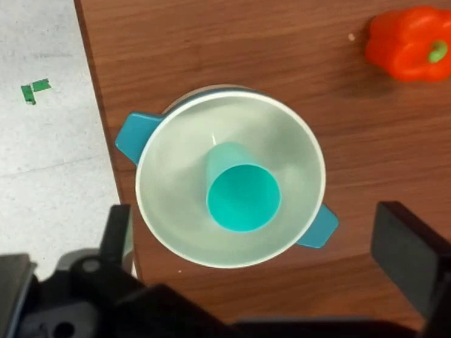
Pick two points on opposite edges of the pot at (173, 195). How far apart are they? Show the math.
Physical size ≈ 12.4 cm
Opposite edges: (137, 200), (321, 151)
Size in pixels = √((321 - 137)² + (200 - 151)²) = 190 px
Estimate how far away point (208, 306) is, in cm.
39.5
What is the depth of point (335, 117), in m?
0.339
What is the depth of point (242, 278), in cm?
38.6
